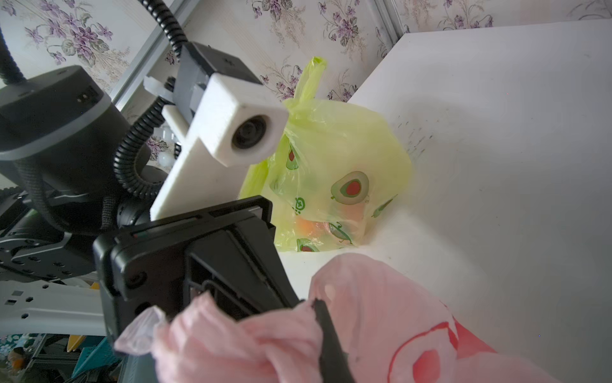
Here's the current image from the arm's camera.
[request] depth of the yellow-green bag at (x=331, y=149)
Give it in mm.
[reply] 270 mm from the camera.
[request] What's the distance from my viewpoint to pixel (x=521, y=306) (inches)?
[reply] About 8.3 in from the camera.
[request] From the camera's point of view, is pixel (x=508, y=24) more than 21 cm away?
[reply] yes
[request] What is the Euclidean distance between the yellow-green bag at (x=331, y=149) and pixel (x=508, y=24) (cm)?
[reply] Straight line: 44.1 cm.
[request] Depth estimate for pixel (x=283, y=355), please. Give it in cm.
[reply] The depth is 6.6 cm.
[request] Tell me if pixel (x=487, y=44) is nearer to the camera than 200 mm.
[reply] no
